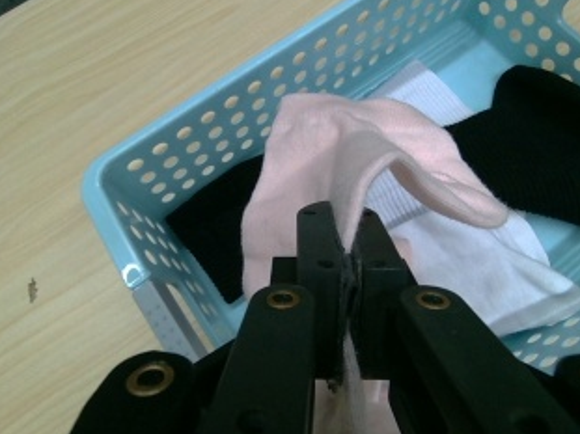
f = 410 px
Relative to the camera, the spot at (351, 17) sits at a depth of 224 millimeters.
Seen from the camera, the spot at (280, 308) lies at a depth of 71 millimeters.
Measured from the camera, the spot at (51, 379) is 251 millimeters away.
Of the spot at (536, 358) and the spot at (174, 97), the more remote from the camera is the spot at (174, 97).
